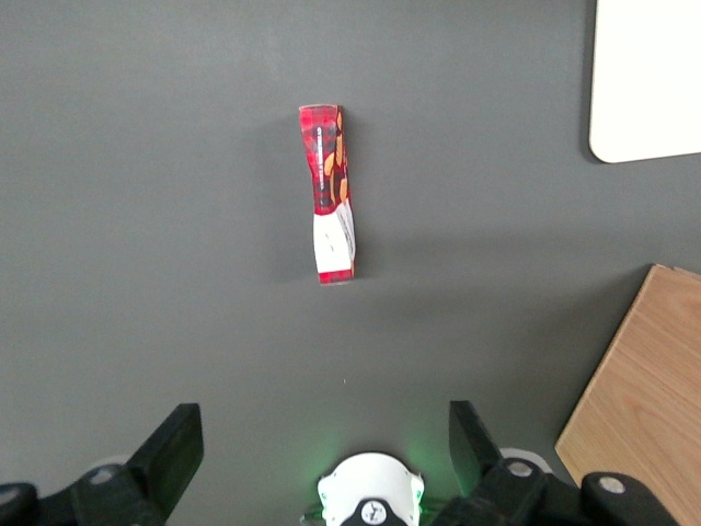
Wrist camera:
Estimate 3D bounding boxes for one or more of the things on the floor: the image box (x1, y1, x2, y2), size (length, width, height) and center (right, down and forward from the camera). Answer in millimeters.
- red snack packet: [299, 105, 356, 285]; [213, 49, 83]; [-25, -90, 553] mm

